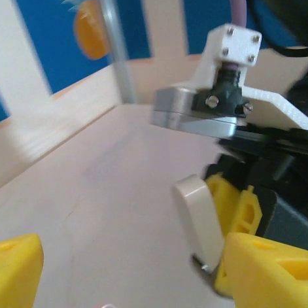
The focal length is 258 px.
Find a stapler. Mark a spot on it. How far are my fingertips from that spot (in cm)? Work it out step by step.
Where the fingertips would meet: pixel (132, 246), depth ≈ 9.4 cm
Stapler: pixel (198, 220), depth ≈ 14.5 cm
Ahead = object depth − fingertip depth = 14.5 − 9.4 = 5.1 cm
Right of the fingertips ≈ 3.8 cm
Down from the fingertips ≈ 0.4 cm
Distance = √(ahead² + right² + down²) = √(5.1² + 3.8² + 0.4²) = 6.4 cm
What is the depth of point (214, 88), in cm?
12.6
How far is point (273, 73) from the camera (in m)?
0.60
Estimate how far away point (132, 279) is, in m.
0.32
